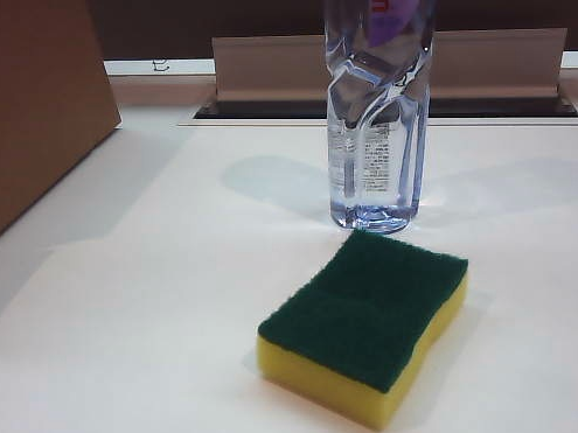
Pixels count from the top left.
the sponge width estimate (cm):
7
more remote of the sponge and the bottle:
bottle
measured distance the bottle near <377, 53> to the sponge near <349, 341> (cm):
16
